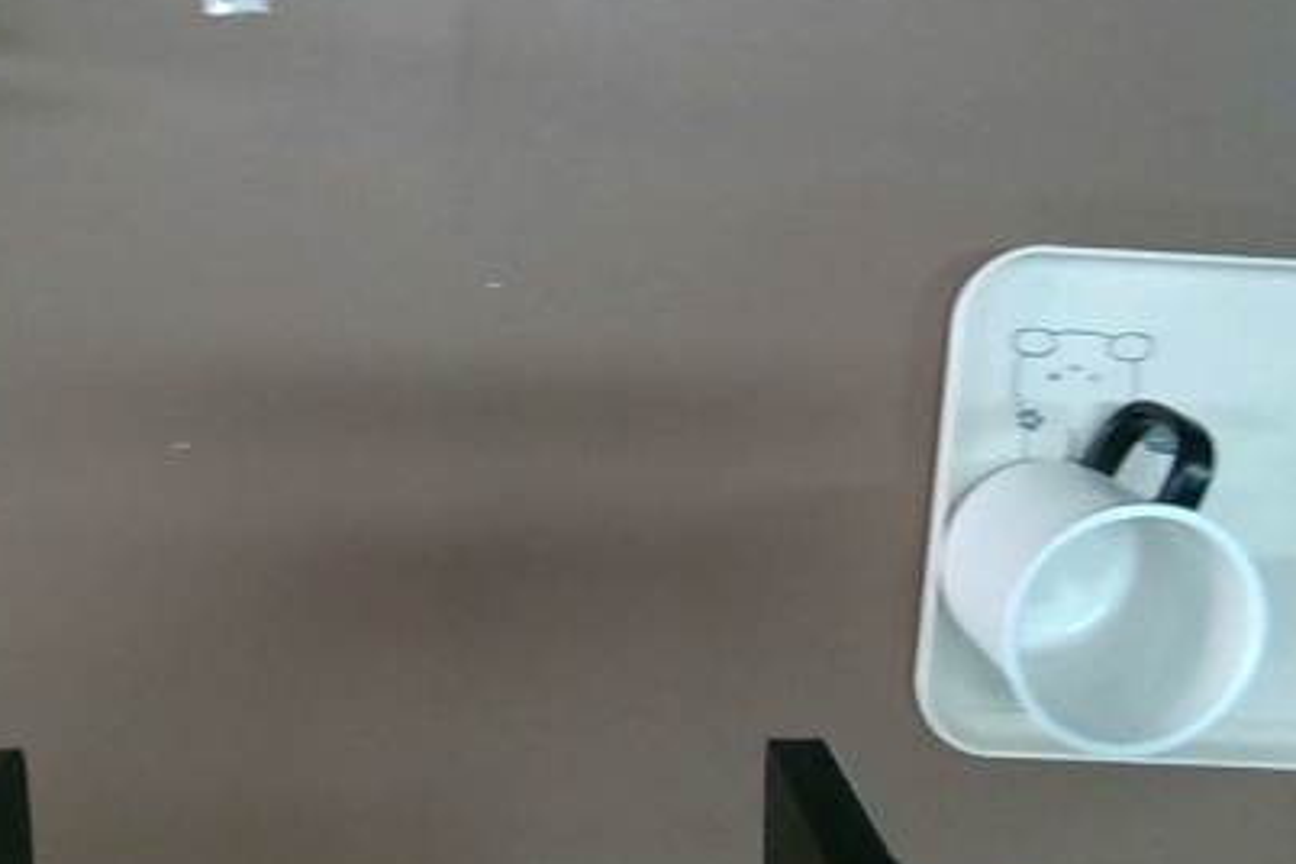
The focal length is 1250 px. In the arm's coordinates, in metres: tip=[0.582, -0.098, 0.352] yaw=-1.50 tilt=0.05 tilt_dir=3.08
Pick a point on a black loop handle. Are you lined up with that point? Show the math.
Black loop handle: at (1129, 423)
Spot straight below the gripper: (465, 334)
Offset right in the picture ~ 0.265 m
Offset up in the picture ~ -0.037 m
Picture right, in the arm's axes = (cos(yaw), sin(yaw)) = (cos(-1.50), sin(-1.50)) = (0.071, -0.997)
Picture up, in the arm's axes = (-sin(yaw), cos(yaw)) = (0.997, 0.071)
Move = offset right * picture right + offset up * picture up = 0.265 * (0.071, -0.997) + (-0.037) * (0.997, 0.071) = (-0.018, -0.267) m
Goal = tip + move = (0.582, -0.098) + (-0.018, -0.267) = (0.564, -0.365) m
Length of the move = sqrt((-0.018)**2 + (-0.267)**2) = 0.268 m
Lined up (within 0.02 m)? 0.268 >= 0.02, so no
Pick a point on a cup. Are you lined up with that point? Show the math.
Cup: at (1107, 594)
Spot straight below the gripper: (465, 334)
Offset right in the picture ~ 0.266 m
Offset up in the picture ~ -0.112 m
Picture right, in the arm's axes = (cos(yaw), sin(yaw)) = (cos(-1.50), sin(-1.50)) = (0.071, -0.997)
Picture up, in the arm's axes = (-sin(yaw), cos(yaw)) = (0.997, 0.071)
Move = offset right * picture right + offset up * picture up = 0.266 * (0.071, -0.997) + (-0.112) * (0.997, 0.071) = (-0.093, -0.273) m
Goal = tip + move = (0.582, -0.098) + (-0.093, -0.273) = (0.489, -0.371) m
Length of the move = sqrt((-0.093)**2 + (-0.273)**2) = 0.288 m
Lined up (within 0.02 m)? 0.288 >= 0.02, so no
